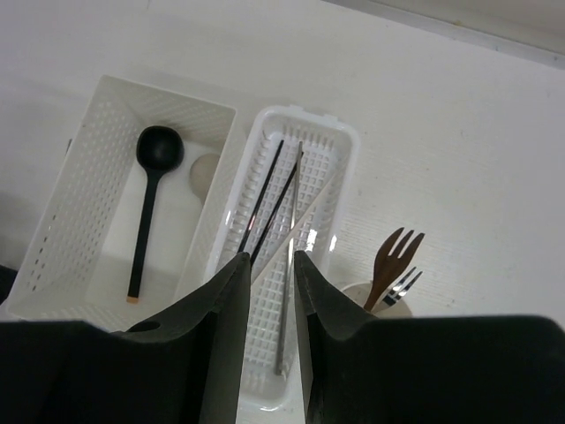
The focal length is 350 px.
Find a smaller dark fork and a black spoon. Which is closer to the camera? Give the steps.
Smaller dark fork: pixel (391, 265), depth: about 25.4 cm
Black spoon: pixel (160, 143), depth: about 34.1 cm
Compare the depths: 25.4 < 34.1
Closer: smaller dark fork
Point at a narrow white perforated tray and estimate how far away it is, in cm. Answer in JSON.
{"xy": [330, 141], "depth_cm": 35.9}
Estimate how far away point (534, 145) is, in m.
0.377
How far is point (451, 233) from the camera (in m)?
0.361
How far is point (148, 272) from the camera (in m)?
0.351
